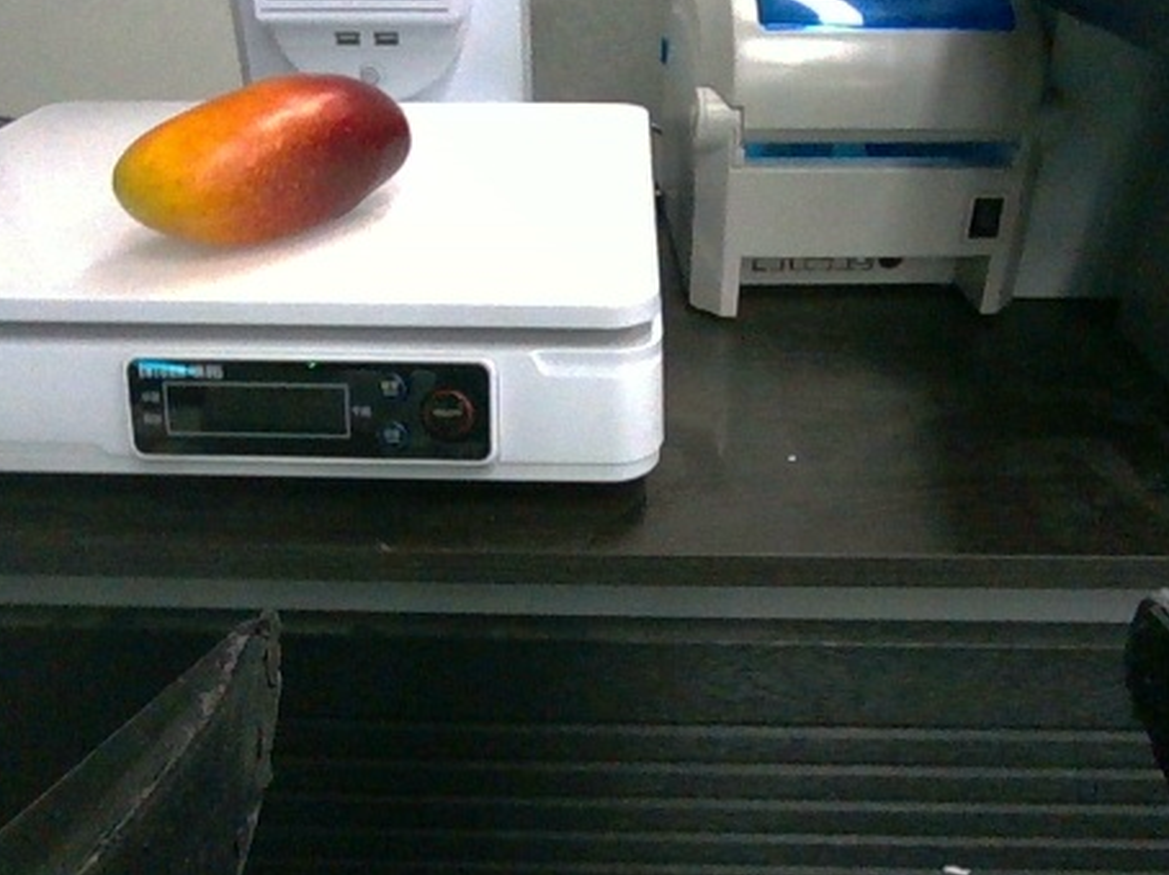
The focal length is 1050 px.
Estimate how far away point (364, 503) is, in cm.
40.2
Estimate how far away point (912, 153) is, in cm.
52.0
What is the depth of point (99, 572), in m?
0.382
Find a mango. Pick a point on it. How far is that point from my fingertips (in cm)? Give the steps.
Where the fingertips would meet: at (688, 650), depth ≈ 10.1 cm
Mango: at (258, 158), depth ≈ 37.7 cm
Forward = object depth - fingertip depth = 37.7 - 10.1 = 27.6 cm
Right of the fingertips ≈ -13.1 cm
Down from the fingertips ≈ -11.6 cm
Total distance = √(forward² + right² + down²) = √(27.6² + (-13.1)² + (-11.6)²) = 32.7 cm
